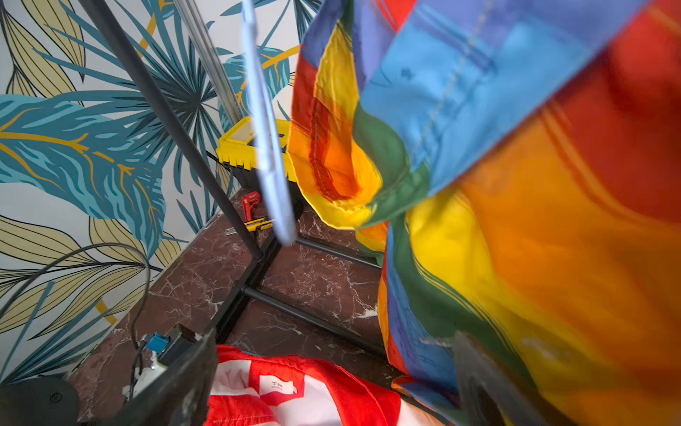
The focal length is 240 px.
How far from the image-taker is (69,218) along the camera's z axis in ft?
1.642

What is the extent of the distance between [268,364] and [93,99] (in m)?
0.599

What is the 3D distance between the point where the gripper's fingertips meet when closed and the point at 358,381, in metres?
0.255

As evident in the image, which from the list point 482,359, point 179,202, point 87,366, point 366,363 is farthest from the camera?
point 179,202

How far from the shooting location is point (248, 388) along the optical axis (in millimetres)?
318

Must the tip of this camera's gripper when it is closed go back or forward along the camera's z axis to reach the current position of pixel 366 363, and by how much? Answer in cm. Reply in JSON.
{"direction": "forward", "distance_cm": 36.1}

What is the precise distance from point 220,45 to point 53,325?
0.731m

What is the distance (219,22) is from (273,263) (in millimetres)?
589

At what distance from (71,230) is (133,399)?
673 millimetres

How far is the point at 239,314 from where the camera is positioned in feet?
1.789

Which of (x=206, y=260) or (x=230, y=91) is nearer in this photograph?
(x=206, y=260)

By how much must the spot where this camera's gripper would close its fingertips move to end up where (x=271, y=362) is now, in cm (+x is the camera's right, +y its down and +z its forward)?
(-8.6, 14.3, 22.8)

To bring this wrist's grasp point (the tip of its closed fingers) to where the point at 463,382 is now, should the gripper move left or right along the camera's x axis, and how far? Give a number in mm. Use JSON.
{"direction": "right", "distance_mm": 48}

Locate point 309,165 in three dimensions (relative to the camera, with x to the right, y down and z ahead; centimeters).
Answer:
(-2.3, -3.7, 22.0)

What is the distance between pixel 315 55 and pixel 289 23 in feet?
1.439

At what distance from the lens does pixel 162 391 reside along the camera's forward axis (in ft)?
0.220

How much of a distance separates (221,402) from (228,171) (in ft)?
2.308

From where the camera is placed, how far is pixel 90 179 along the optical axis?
51.6cm

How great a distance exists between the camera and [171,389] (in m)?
0.070

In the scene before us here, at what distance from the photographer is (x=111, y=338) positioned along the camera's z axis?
0.552 m

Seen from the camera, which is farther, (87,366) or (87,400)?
(87,366)

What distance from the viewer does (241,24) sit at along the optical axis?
0.587 meters

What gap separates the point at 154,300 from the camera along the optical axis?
0.600m

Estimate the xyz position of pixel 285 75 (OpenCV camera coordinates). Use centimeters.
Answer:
(-13.1, -33.3, 63.8)

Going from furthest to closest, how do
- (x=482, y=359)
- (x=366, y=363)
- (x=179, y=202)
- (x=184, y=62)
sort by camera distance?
(x=179, y=202), (x=184, y=62), (x=366, y=363), (x=482, y=359)

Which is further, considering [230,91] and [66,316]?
[230,91]

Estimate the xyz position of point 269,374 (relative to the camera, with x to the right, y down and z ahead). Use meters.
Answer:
(-0.087, 0.205, 0.318)
